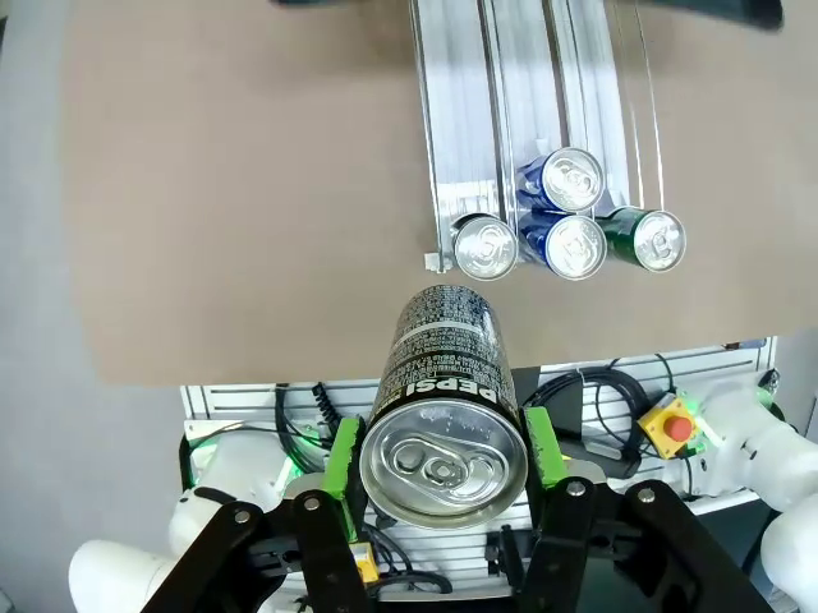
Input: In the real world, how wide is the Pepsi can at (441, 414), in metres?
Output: 0.043 metres
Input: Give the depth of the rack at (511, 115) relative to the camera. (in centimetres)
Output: 45.2 centimetres
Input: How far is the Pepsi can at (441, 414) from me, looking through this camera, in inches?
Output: 5.0 inches
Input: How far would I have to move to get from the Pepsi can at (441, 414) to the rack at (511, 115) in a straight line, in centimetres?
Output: 41.4 centimetres
